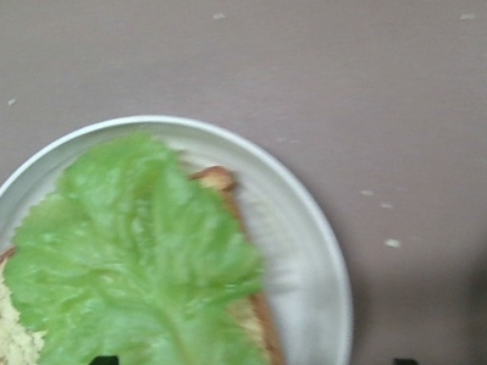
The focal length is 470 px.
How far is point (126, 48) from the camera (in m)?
0.270
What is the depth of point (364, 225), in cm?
25.6
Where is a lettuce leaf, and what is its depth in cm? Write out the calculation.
Pixel: (131, 263)
Opposite edges: (27, 214), (266, 363)
Size in pixels = √((266 - 27)² + (363 - 214)²) = 282 px
True size ≈ 14.5 cm
Depth = focal length × true size / size in pixels = 470 × 14.5 / 282 = 24.2 cm
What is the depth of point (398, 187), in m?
0.255
